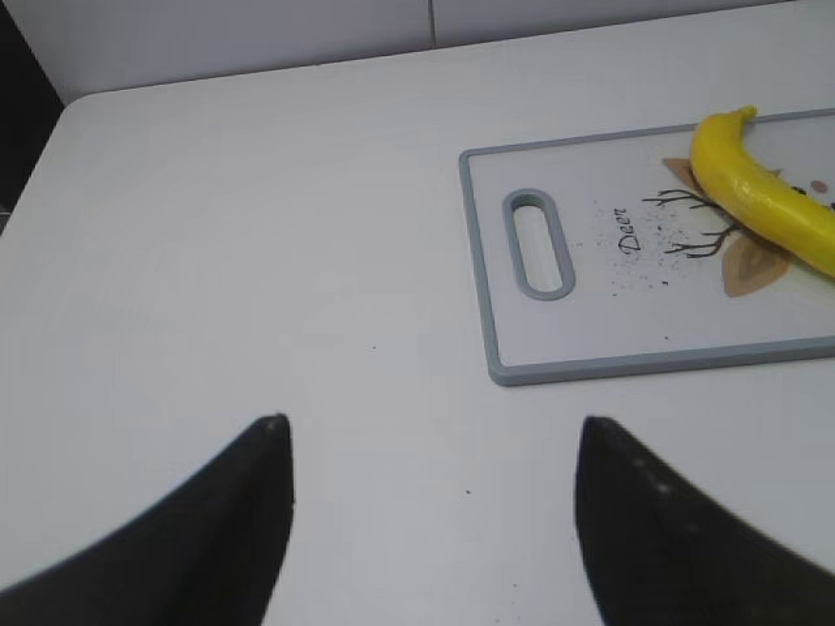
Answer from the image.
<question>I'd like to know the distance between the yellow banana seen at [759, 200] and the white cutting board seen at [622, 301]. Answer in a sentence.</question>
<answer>The distance of the yellow banana seen at [759, 200] from the white cutting board seen at [622, 301] is about 11.3 cm.</answer>
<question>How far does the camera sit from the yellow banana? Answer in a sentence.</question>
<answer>The yellow banana appears at a camera distance of 42.7 cm.</answer>
